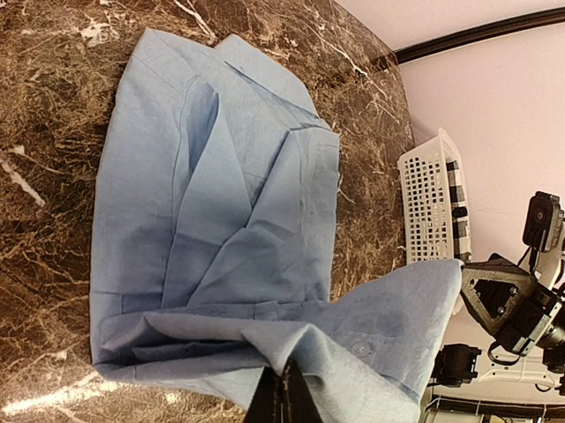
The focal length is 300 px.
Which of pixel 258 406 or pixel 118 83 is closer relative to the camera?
pixel 258 406

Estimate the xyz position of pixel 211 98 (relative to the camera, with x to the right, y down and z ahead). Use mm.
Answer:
(-56, -101, 250)

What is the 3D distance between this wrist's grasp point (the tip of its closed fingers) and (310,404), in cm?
2.9

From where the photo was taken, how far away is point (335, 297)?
373 mm

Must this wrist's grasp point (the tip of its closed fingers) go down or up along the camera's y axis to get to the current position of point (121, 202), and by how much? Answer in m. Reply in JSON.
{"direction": "up", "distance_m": 0.061}

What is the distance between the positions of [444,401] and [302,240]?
79.1cm

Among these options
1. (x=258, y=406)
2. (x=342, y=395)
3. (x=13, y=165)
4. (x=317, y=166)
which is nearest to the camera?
(x=258, y=406)

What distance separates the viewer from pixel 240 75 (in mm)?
279

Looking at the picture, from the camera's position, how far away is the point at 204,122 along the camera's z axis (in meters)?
0.244

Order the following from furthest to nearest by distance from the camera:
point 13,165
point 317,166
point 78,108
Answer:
point 317,166 → point 78,108 → point 13,165

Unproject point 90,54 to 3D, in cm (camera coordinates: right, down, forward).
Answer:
(-14.2, -12.2, 18.1)

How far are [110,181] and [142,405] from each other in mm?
172

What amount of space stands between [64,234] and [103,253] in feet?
0.102

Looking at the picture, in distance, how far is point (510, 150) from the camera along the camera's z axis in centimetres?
57.5

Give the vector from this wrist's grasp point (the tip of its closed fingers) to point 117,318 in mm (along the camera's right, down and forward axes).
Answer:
(-111, 19, 89)

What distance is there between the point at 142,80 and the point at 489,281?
13.74 inches

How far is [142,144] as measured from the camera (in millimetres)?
206

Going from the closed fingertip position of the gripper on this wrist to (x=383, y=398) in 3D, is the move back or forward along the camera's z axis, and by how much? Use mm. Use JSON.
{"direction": "forward", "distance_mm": 23}

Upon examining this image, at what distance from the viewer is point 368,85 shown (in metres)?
0.520

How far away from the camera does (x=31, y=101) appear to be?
0.496 ft

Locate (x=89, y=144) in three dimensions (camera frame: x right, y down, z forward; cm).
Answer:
(-13.1, -4.9, 18.3)

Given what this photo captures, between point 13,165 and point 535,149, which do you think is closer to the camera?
point 13,165

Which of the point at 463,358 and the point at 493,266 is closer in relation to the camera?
the point at 493,266

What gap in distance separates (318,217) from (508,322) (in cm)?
23.7

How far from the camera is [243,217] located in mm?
268

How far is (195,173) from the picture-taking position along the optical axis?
9.26 inches

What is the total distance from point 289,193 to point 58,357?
10.09 inches
